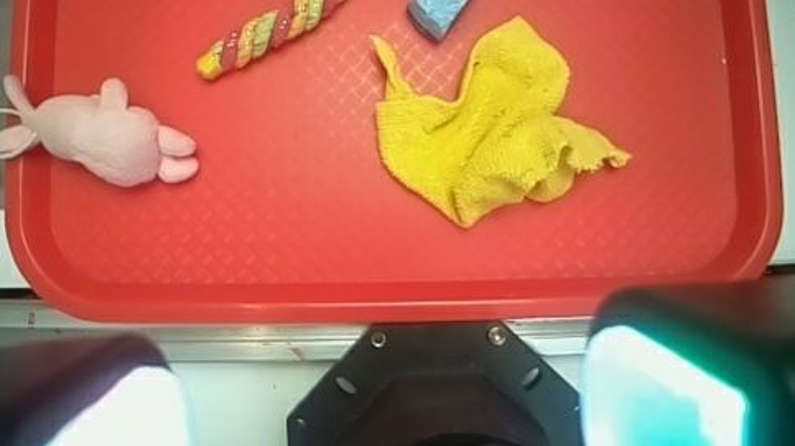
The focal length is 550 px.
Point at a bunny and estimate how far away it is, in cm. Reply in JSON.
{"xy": [117, 140], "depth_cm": 25.1}
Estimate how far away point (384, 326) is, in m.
0.269
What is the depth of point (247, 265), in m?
0.282
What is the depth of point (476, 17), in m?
0.293
